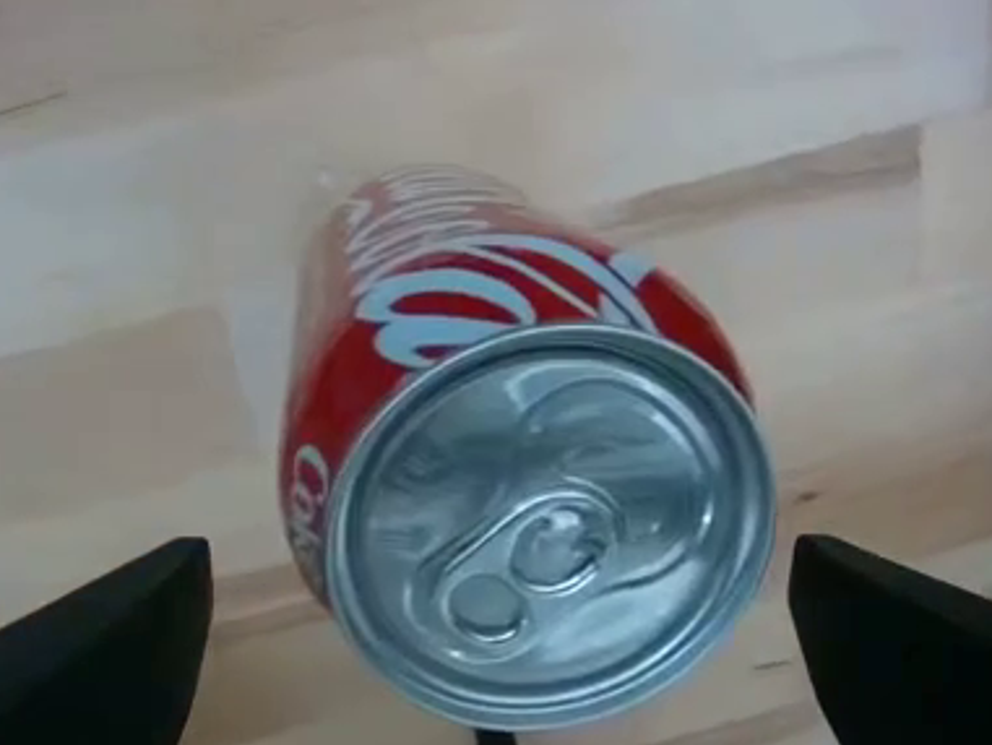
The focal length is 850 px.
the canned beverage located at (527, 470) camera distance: 97mm
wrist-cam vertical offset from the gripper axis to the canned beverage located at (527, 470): 18mm up
